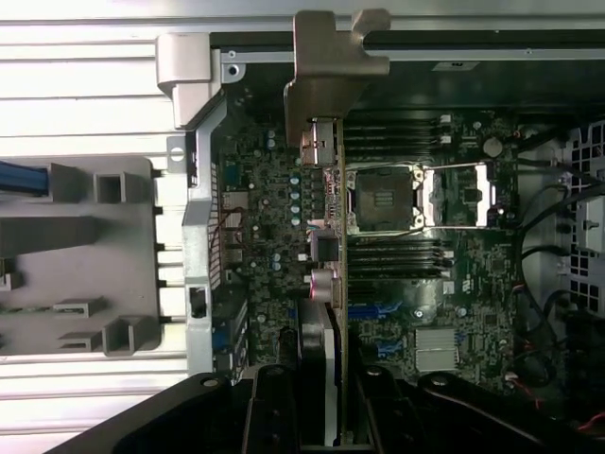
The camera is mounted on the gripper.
[request] How far is the CPU socket located at <387, 194> to the spot at <37, 288> (centimeters)? A rough figure will do. Reply in plain English.
[reply] Around 38 cm, point to point.
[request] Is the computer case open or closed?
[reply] Open, with its insides exposed
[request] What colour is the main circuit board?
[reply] The circuit board is dark green.
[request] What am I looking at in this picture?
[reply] A robot gripper is holding a card with a metal bracket above the inside of a computer case, where a circuit board is visible, with a grey moulded tray to the left.
[request] what is distance of the CPU socket located at <387, 194> to the camera
Use centimeters. A rough figure will do. Reply in plain English.
[reply] Depth: 38 cm.
[request] Which is further off, the spot at <558, 117> or the spot at <502, 405>? Reply in plain English.
[reply] The spot at <558, 117>, I'd say.
